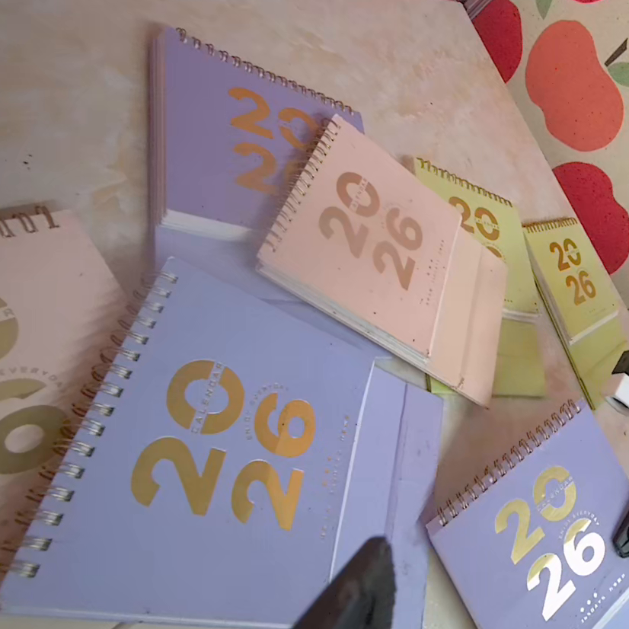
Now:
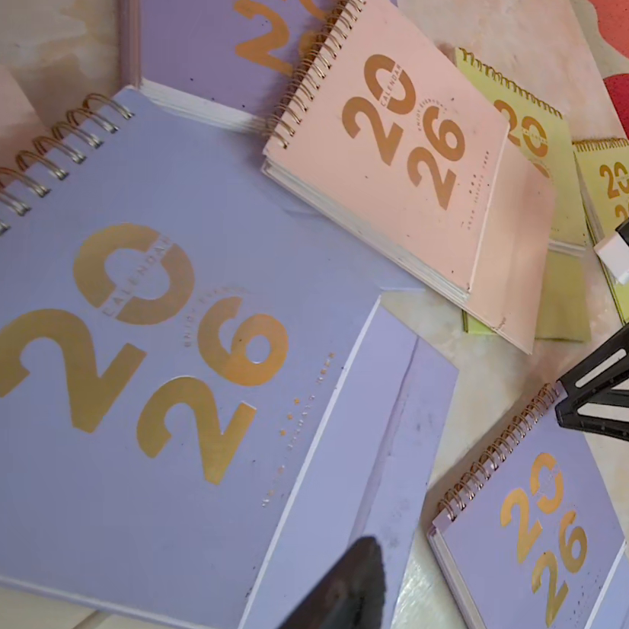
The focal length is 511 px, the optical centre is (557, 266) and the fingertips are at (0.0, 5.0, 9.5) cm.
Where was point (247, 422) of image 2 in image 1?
[299, 482]
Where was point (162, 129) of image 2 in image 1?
[183, 248]
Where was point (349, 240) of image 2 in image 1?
[327, 320]
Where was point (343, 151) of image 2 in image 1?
[320, 250]
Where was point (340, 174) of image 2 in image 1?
[317, 268]
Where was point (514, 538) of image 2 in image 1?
[511, 541]
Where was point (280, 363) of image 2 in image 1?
[313, 434]
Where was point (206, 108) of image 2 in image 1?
[213, 226]
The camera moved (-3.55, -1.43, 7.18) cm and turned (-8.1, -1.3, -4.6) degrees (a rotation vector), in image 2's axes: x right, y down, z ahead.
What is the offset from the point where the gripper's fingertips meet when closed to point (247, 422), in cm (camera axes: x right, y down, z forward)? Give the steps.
Match in image 1: (299, 482)
Lens distortion: small, but non-square pixels can throw off triangulation
Depth ≈ 21.0 cm
Right of the camera ≈ -12.8 cm
Down from the camera ≈ 6.0 cm
From the fingertips = (right, down, depth) − fingertips = (-12.8, 6.0, 21.0) − (0.0, 5.0, 9.5) = (-12.8, 1.0, 11.5) cm
Is that point where the fingertips would close? no
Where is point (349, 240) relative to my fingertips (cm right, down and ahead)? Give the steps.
Match in image 1: (327, 320)
Lens distortion: small, but non-square pixels can throw off triangulation
Depth ≈ 29.0 cm
Right of the camera = (x − centre x) × depth ÷ focal length = (349 − 557) × 29.0 ÷ 511 = -11.8 cm
Down from the camera = (y − centre y) × depth ÷ focal length = (240 − 266) × 29.0 ÷ 511 = -1.5 cm
From the fingertips = (right, down, depth) − fingertips = (-11.8, -1.5, 29.0) − (0.0, 5.0, 9.5) = (-11.8, -6.5, 19.5) cm
Is that point where the fingertips would close? no
